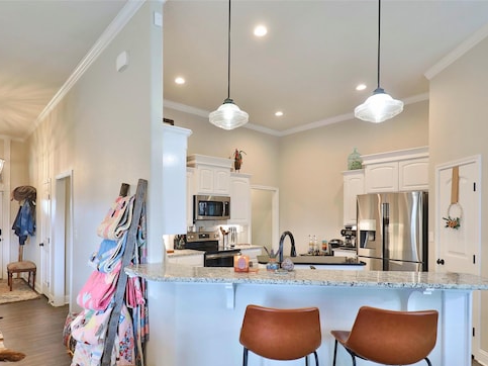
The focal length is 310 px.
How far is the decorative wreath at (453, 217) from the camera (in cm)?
352.3
